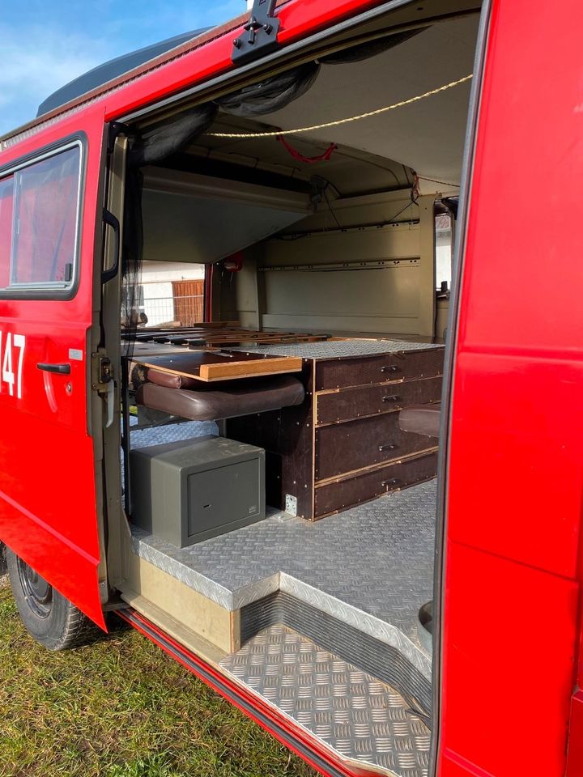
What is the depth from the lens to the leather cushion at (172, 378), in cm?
266.2
